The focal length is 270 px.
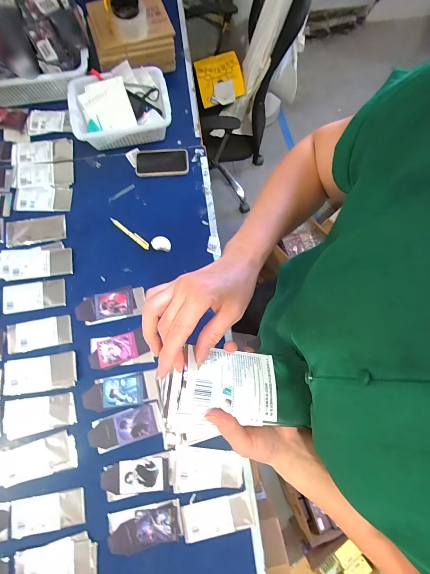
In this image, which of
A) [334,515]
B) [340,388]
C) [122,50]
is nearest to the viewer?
[340,388]

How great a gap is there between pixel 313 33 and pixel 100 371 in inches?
100.73

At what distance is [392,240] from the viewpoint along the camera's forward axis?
205 mm

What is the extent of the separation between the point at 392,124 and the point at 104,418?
74.7 cm

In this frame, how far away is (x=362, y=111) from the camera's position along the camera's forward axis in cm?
27.7

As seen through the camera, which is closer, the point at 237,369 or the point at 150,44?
the point at 237,369

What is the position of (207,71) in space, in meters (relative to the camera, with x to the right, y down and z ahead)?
(-0.033, -0.919, 1.144)

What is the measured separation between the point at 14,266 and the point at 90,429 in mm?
464

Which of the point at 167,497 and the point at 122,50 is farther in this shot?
the point at 122,50

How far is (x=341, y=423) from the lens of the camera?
23.0 cm

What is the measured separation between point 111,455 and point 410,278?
706 millimetres

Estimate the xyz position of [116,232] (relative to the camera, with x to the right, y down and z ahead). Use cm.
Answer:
(-27.3, -15.1, 74.0)

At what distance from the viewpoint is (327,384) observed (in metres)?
0.244

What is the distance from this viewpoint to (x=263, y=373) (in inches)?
11.59

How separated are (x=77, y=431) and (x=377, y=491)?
0.659m

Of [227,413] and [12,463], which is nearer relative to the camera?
[227,413]

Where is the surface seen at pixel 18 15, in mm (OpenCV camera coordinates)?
(-490, -675, 667)

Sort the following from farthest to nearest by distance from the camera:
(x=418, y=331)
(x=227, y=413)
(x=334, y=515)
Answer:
(x=334, y=515) > (x=227, y=413) > (x=418, y=331)

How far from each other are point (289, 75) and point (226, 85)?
0.847 feet

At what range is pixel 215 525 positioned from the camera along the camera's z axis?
0.605 metres

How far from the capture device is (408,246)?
0.192 metres

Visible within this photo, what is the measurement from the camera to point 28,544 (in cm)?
59.1

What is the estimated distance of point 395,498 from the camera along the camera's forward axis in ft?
0.627
